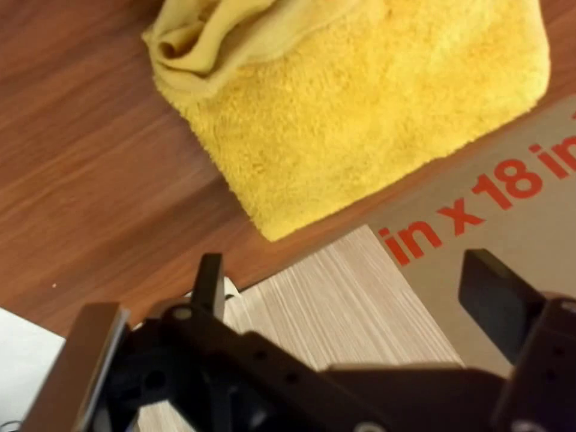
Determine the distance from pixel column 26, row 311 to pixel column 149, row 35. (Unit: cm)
approx. 20.0 cm
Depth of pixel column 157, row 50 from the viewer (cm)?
approx. 17.4 cm
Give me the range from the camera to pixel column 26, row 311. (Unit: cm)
approx. 27.5 cm
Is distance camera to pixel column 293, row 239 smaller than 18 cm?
nope
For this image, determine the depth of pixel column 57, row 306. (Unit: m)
approx. 0.281 m
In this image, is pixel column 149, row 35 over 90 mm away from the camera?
yep
